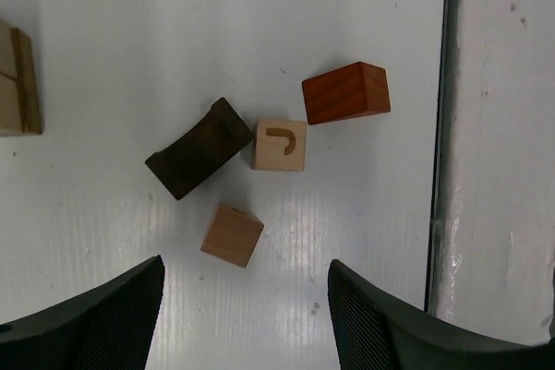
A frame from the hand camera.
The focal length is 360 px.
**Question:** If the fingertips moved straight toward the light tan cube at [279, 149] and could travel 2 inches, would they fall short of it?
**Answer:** Yes.

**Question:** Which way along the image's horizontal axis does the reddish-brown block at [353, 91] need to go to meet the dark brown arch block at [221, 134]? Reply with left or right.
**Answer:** Left.

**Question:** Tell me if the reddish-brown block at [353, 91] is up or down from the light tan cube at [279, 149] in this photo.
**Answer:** Up.

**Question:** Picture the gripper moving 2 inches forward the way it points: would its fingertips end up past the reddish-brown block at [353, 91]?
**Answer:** No.

